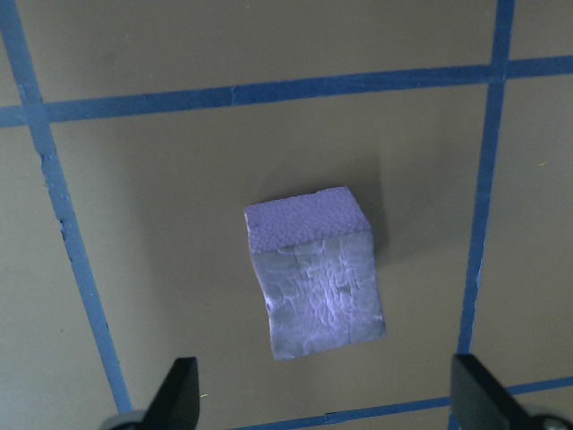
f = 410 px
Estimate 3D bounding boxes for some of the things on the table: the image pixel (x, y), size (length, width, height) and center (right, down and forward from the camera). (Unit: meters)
1. purple block: [312, 258]; [0.063, 0.056, 0.059]; [0.013, 0.026, 0.221] m

